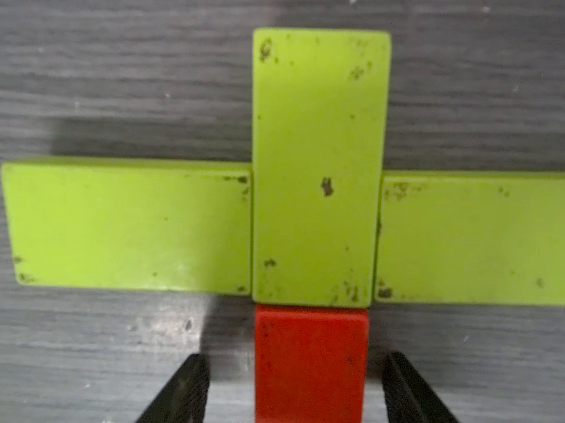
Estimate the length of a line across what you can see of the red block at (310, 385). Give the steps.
Actual size: about 2.8 cm
Endpoints: (255, 385), (365, 385)
Size in pixels = 365 - 255 = 110 px
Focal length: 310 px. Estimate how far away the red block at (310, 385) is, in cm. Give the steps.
Distance from the camera = focal length * actual size / size in pixels = 310 * 2.8 / 110 = 7.9 cm
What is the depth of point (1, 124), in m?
0.083
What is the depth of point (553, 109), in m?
0.076
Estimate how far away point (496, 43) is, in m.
0.074
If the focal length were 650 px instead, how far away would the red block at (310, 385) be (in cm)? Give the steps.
Distance from the camera = focal length * actual size / size in pixels = 650 * 2.8 / 110 = 16.5 cm
